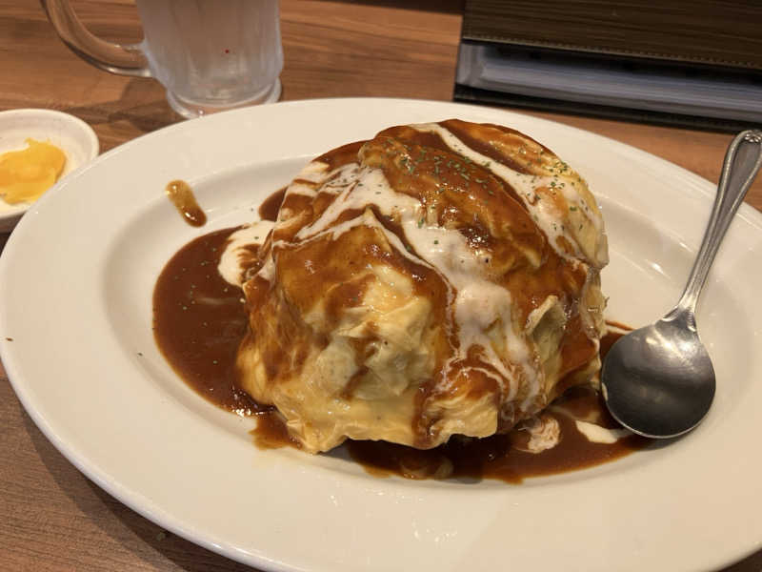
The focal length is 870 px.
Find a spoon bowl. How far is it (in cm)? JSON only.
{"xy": [659, 378], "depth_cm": 32.8}
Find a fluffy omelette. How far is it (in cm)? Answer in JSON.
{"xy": [421, 289], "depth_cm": 29.5}
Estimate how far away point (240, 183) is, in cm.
40.4
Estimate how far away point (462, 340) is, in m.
0.302
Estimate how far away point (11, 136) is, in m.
0.423
